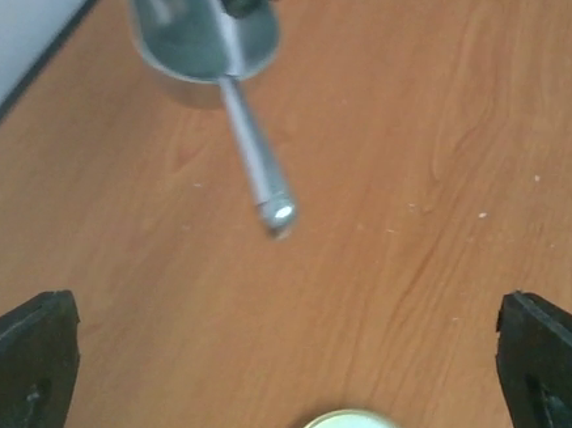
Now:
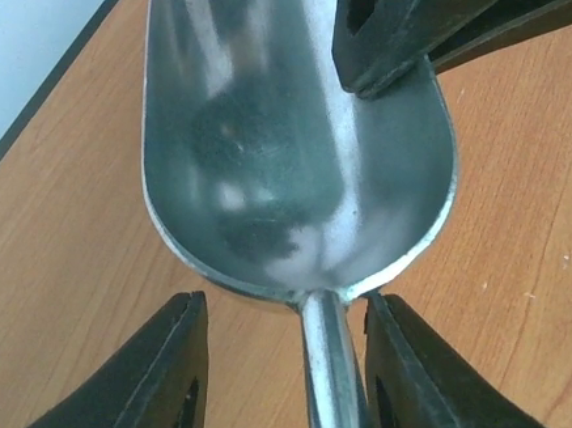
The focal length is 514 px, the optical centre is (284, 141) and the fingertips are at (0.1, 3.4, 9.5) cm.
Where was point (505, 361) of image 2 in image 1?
[375, 272]
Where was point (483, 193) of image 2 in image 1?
[359, 169]
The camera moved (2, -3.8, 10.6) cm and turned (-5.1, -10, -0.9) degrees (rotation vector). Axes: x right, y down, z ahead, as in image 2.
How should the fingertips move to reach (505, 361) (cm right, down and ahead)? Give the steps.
Same point in image 1: (375, 272)
Lens distortion: small
Corrected for the turn = (375, 272) rotated by (5.1, 10, 0.9) degrees = (467, 231)
Disparity in y = 231 − 361 = -130 px
Pixels from centre = 231 − 141 = 90 px
Depth = (focal length × move down − pixels from centre × move ahead) ÷ disparity = (514 × (-3.8) − 90 × 10.6) ÷ (-130) = (-1953.2 − 954) ÷ (-130) = -2907.2 ÷ (-130) = 22.4 cm
Right of the camera ≈ 9.7 cm
Down from the camera ≈ 9.7 cm
Offset = (right, down, depth) − fingertips = (9.7, 9.7, 22.4) − (0.1, 3.4, 9.5) = (9.6, 6.3, 12.9) cm
Between the fingers? no
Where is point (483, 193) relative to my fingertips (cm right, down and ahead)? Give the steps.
Same point in image 1: (359, 169)
Lens distortion: small
Corrected for the turn = (359, 169) rotated by (5.1, 10, 0.9) degrees = (454, 125)
Disparity in y = 125 − 193 = -68 px
Pixels from centre = 125 − 141 = -16 px
Depth = (focal length × move down − pixels from centre × move ahead) ÷ disparity = (514 × (-3.8) − (-16) × 10.6) ÷ (-68) = (-1953.2 − (-169.6)) ÷ (-68) = -1783.6 ÷ (-68) = 26.2 cm
Right of the camera = (x − centre x) × depth ÷ focal length = (483 − 284) × 26.2 ÷ 514 = 10.1 cm
Down from the camera = (y − centre y) × depth ÷ focal length = (193 − 141) × 26.2 ÷ 514 = 2.7 cm
Offset = (right, down, depth) − fingertips = (10.1, 2.7, 26.2) − (0.1, 3.4, 9.5) = (10.0, -0.7, 16.7) cm
Between the fingers? no
